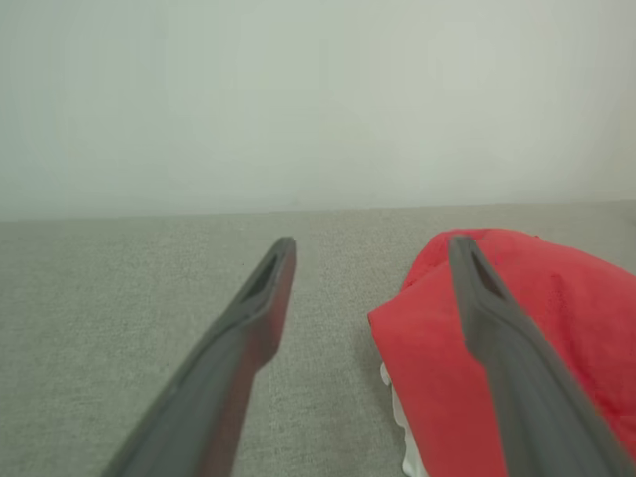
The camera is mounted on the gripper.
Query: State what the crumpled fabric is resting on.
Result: The crumpled fabric is resting on a flat grey surface.
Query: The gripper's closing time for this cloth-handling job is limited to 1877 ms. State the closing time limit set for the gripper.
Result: The gripper's closing time limit is 1877 ms.
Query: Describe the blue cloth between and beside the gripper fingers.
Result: The cloth is red, not blue.
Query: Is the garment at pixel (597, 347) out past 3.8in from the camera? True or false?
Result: true
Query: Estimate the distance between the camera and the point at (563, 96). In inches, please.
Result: approximately 20.7in
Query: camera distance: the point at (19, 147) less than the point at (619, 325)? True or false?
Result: false
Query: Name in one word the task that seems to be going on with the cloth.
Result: Grasping
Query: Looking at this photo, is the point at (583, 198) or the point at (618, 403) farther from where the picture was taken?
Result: the point at (583, 198)
